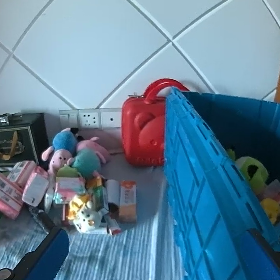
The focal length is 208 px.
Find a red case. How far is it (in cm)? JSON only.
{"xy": [144, 137], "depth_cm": 64.1}
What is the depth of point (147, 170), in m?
0.717
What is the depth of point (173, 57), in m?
0.637
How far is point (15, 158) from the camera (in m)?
0.652
